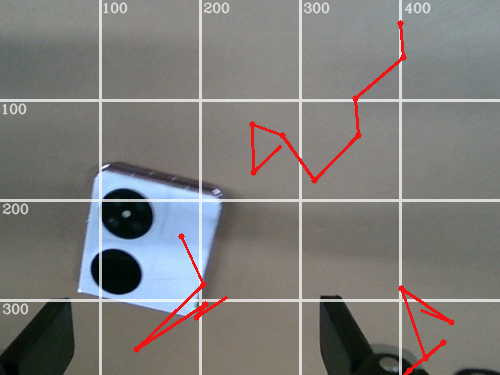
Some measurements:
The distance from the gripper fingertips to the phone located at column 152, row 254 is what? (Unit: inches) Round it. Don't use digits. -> Three inches
